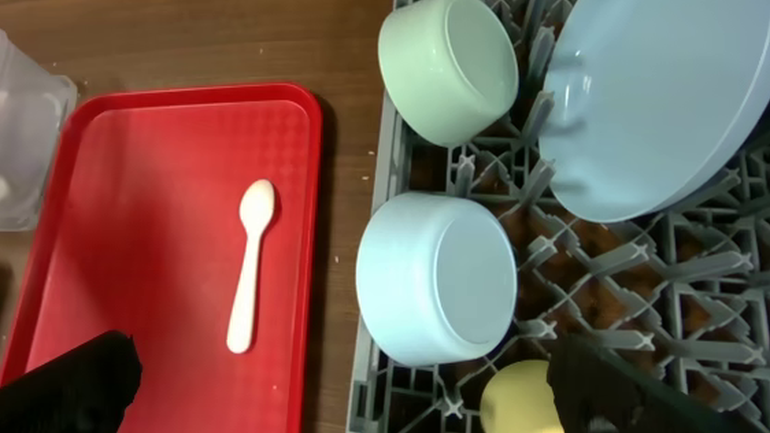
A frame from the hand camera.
Gripper needs to go left or right to reach the spoon @ (x=258, y=199)? Answer: Left.
What lateral correction lines the TCP up with the bowl @ (x=435, y=252)? Answer: Right 2.1 inches.
From the tips of the fingers, how far forward along the approach axis is the bowl @ (x=435, y=252)? Answer: 5.7 inches.
How far past the fingertips, in the pointing direction, is the spoon @ (x=258, y=199)? Answer: 11.8 inches.
